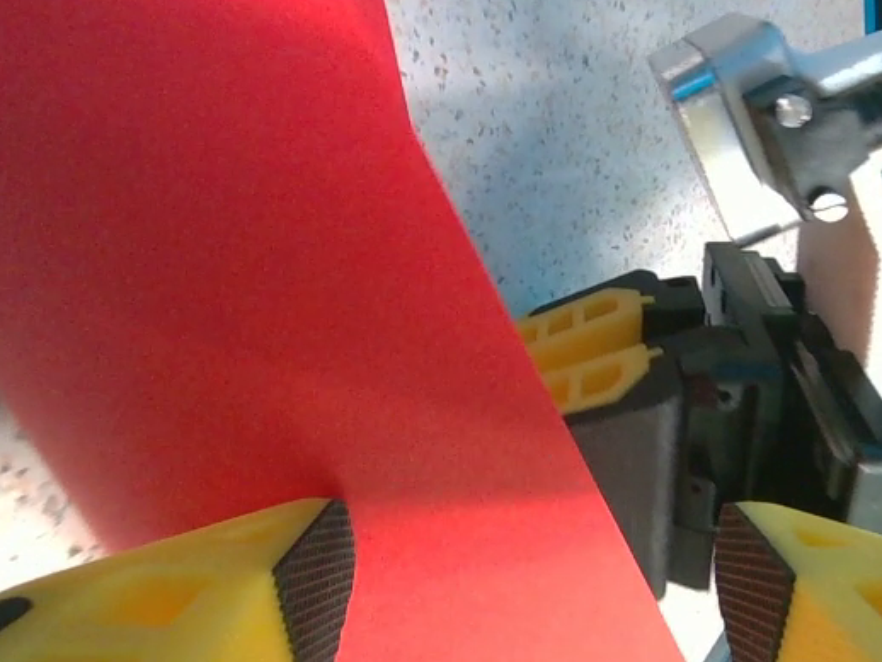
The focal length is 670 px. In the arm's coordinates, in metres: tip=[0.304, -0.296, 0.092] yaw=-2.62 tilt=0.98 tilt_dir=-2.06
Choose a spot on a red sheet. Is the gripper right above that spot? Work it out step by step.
Red sheet: pixel (341, 375)
Spot straight below the gripper: (246, 443)
Offset right in the image ≈ -0.018 m (measured parallel to the ground, though from here the point appears right of the landing spot)
Offset up in the image ≈ 0.023 m
Image right, in the arm's axes = (cos(yaw), sin(yaw)) = (cos(-2.62), sin(-2.62)) = (-0.867, -0.498)
Image up, in the arm's axes = (-sin(yaw), cos(yaw)) = (0.498, -0.867)
Move = offset right * image right + offset up * image up = -0.018 * (-0.867, -0.498) + 0.023 * (0.498, -0.867) = (0.027, -0.011) m
Target = tip + move = (0.304, -0.296) + (0.027, -0.011) = (0.331, -0.307) m
Length of the move = sqrt(0.027^2 + (-0.011)^2) = 0.029 m
Lined up (within 0.02 m)? 0.029 >= 0.02, so no
